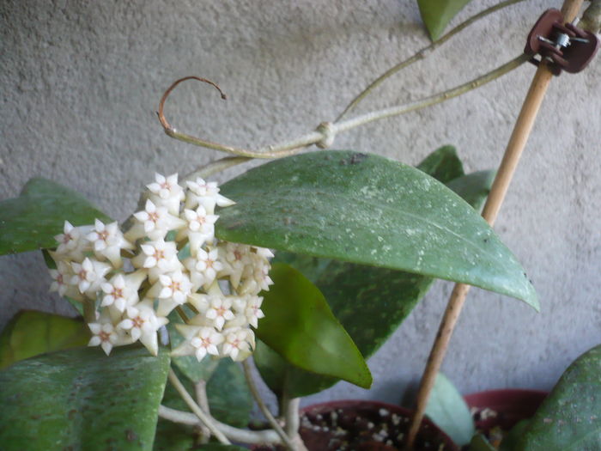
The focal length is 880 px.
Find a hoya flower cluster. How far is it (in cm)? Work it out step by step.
Position in the image: (166, 274)
Endpoints: (51, 252), (268, 288)
Size in the image = sqrt((268 - 51)^2 + (288 - 252)^2) = 220 px
True size: about 9.3 cm
Depth = focal length * true size / size in the image = 880 * 9.3 / 220 = 37.2 cm
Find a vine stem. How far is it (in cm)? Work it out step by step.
Position in the image: (330, 129)
Endpoints: (167, 134), (528, 57)
Size in the image = sqrt((528 - 167)^2 + (134 - 57)^2) = 369 px
True size: about 18.4 cm
Depth = focal length * true size / size in the image = 880 * 18.4 / 369 = 43.9 cm
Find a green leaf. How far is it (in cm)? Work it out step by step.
Position in the image: (370, 218)
Endpoints: (226, 185), (522, 270)
Size in the image = sqrt((522 - 226)^2 + (270 - 185)^2) = 308 px
True size: about 12.7 cm
Depth = focal length * true size / size in the image = 880 * 12.7 / 308 = 36.3 cm
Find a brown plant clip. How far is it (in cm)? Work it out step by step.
Position in the image: (561, 44)
Endpoints: (531, 31), (592, 57)
Size in the image = sqrt((592 - 531)^2 + (57 - 31)^2) = 66 px
True size: about 3.5 cm
Depth = focal length * true size / size in the image = 880 * 3.5 / 66 = 46.7 cm
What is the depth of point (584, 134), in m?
0.611
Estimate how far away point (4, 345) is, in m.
0.549
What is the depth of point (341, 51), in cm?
56.3
